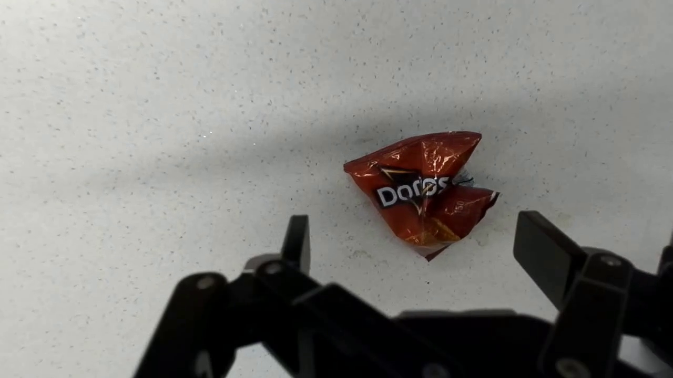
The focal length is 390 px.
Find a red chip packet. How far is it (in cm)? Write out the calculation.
Location: (412, 176)
Edges: (403, 139), (467, 234)
Apparent size = √((467 - 403)² + (234 - 139)²) = 115 px
Real size ≈ 10.4 cm
Distance = focal length × real size / apparent size = 390 × 10.4 / 115 = 35.3 cm
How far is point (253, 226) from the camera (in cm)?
39.6
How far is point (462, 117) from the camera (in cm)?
38.5
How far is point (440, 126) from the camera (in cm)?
38.5
